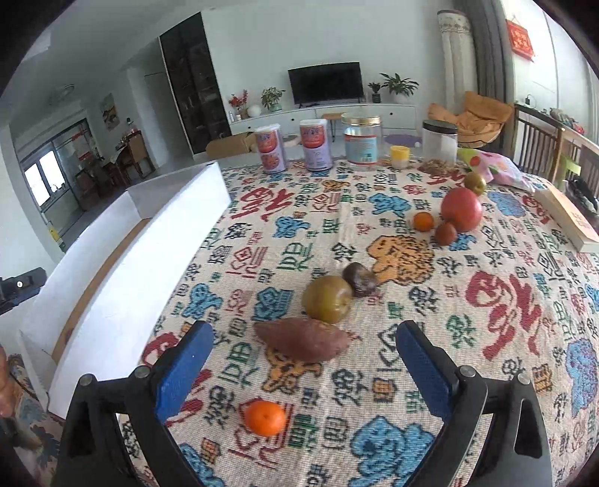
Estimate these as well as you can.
Out of the box seen at (123, 269) and the black-lidded jar seen at (440, 142), which is closer in?
=> box
Out of the green fruit seen at (328, 298) and the red apple seen at (461, 208), which is closer in?
=> green fruit
Out of the dark fruit seen at (360, 279) and the small brown fruit seen at (445, 233), which is closer in?
=> dark fruit
Out of the small yellow-lidded jar seen at (400, 156) and the green-brown fruit seen at (475, 182), which is closer in?
=> green-brown fruit
Out of the patterned tablecloth seen at (487, 299) and the spot at pixel (402, 400), which is closer in?
=> spot at pixel (402, 400)
